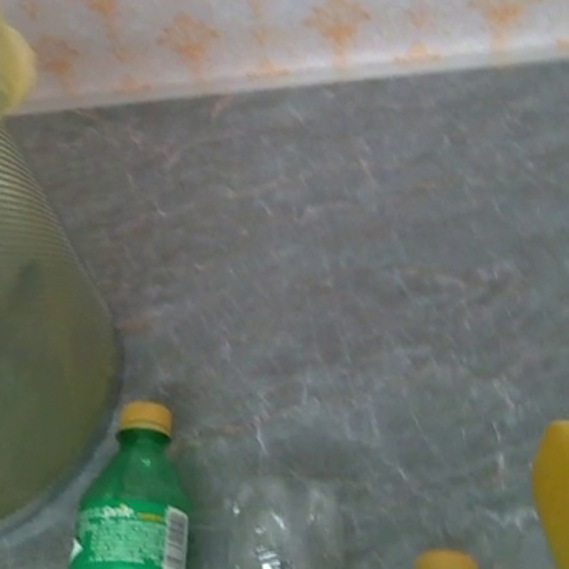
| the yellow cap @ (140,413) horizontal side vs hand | Left. |
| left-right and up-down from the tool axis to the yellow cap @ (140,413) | Left 4.0 cm, down 20.1 cm. |
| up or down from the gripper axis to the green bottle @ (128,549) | Down. |
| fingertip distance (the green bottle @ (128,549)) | 26.1 cm. |
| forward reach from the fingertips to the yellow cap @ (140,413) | 21.9 cm. |
